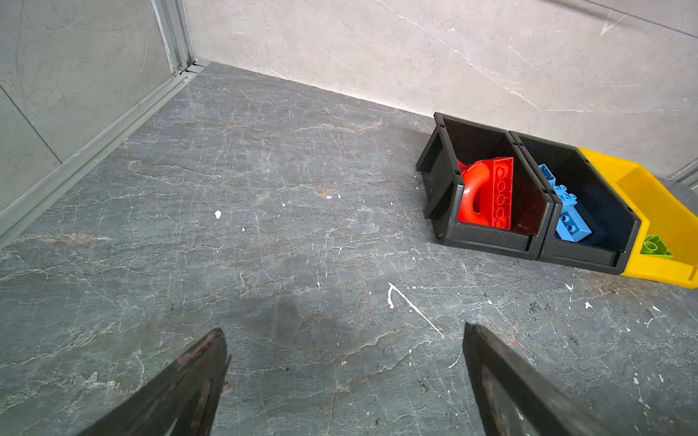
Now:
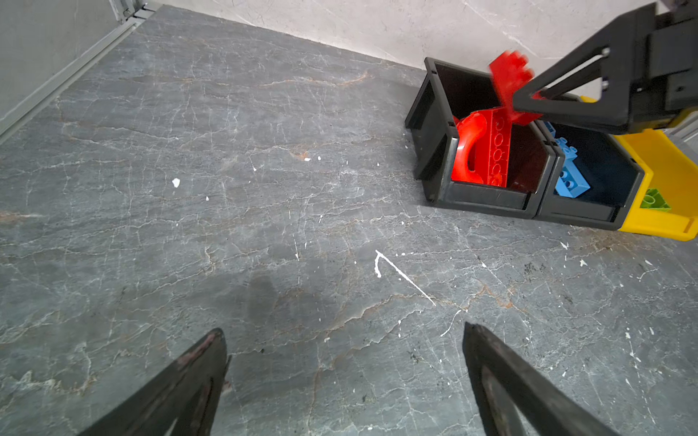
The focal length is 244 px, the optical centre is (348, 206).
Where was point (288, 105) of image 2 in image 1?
[313, 149]
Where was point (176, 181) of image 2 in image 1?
[217, 213]
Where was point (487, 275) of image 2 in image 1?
[493, 311]
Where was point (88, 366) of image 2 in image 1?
[142, 371]
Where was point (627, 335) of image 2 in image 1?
[635, 380]
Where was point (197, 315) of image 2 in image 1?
[232, 333]
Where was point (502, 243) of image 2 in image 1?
[508, 281]
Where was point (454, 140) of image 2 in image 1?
[459, 186]
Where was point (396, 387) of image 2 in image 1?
[407, 414]
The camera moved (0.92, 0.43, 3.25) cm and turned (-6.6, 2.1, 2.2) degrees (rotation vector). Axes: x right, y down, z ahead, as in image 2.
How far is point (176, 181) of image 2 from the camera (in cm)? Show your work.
In image 1: (217, 213)
Lens distortion: small
Without the rotation = (217, 213) rotated by (6.6, -2.1, -2.2) degrees = (205, 190)
Shift in x = 205 - 176 = 29 px
Pixels from centre = 205 - 348 = -143 px
Depth = (focal length * move right - pixels from centre * move ahead) / shift = (244 * 0.92 - (-143) * 3.25) / 29 = (224.48 - (-464.75)) / 29 = 689.23 / 29 = 23.8 cm
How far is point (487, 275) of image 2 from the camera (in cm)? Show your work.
In image 1: (493, 311)
Lens distortion: small
Without the rotation = (493, 311) rotated by (6.6, -2.1, -2.2) degrees = (479, 272)
Shift in x = 479 - 487 = -8 px, too small to triangulate
Depth by eye: about 25.2 cm
